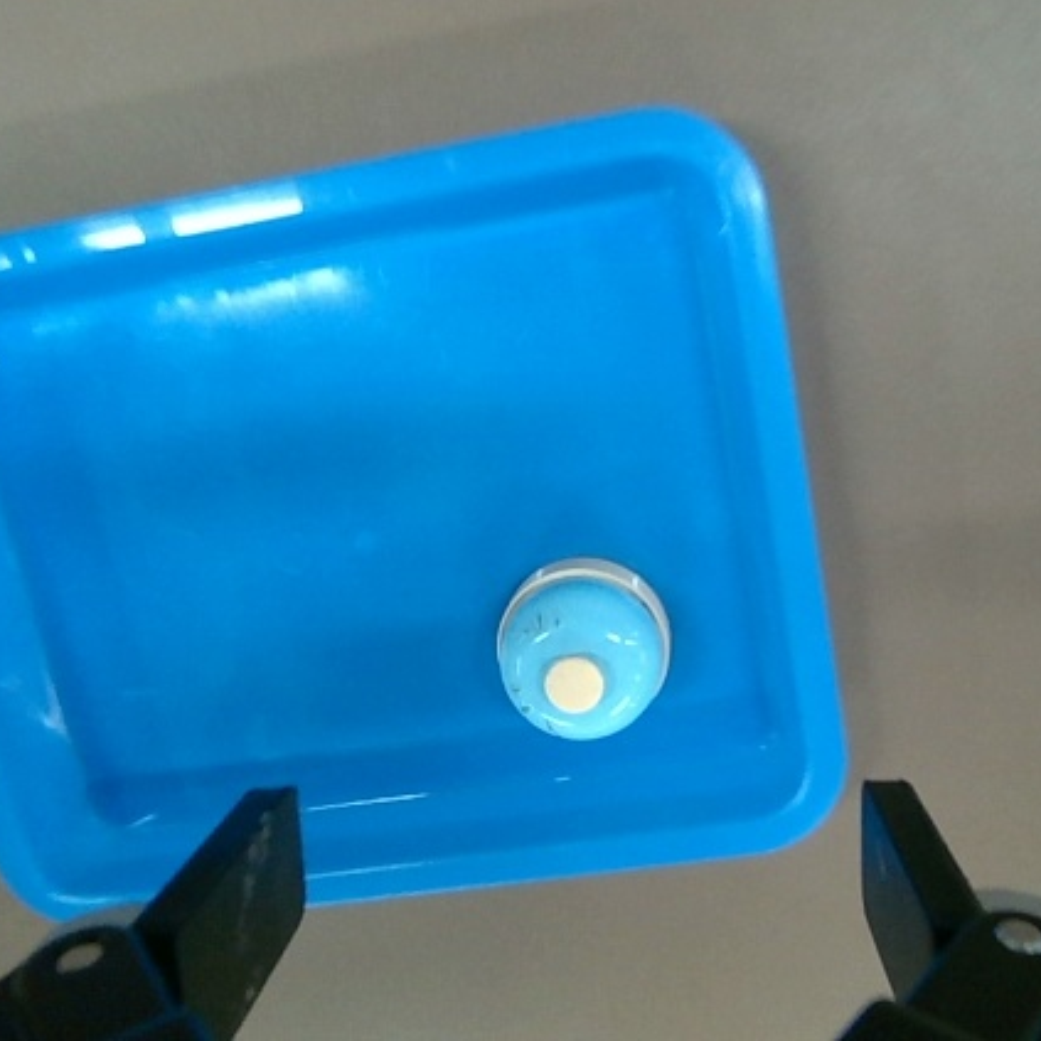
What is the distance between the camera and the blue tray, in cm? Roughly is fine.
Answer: About 36 cm.
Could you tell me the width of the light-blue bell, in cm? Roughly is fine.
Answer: About 6 cm.
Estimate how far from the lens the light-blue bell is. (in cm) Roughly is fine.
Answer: About 33 cm.
